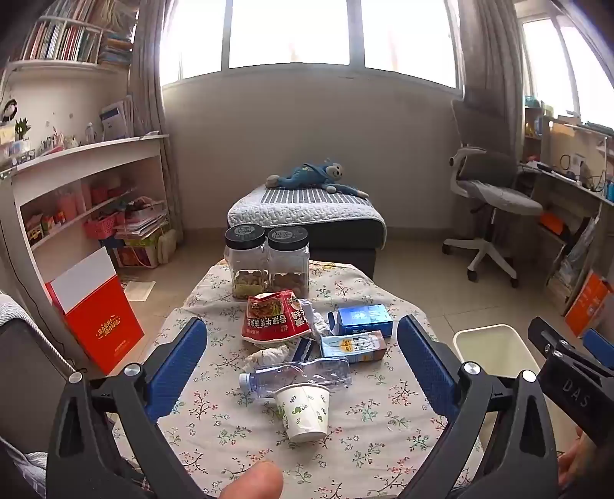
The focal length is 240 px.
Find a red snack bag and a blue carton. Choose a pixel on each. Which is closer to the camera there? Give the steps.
Red snack bag: pixel (273, 316), depth ≈ 39.8 cm
Blue carton: pixel (367, 318), depth ≈ 44.8 cm
Compare the depths: 39.8 < 44.8
Answer: red snack bag
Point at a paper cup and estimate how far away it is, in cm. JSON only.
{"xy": [303, 402], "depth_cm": 27.2}
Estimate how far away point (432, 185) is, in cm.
133.3
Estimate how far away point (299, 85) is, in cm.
108.4
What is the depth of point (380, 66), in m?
1.025
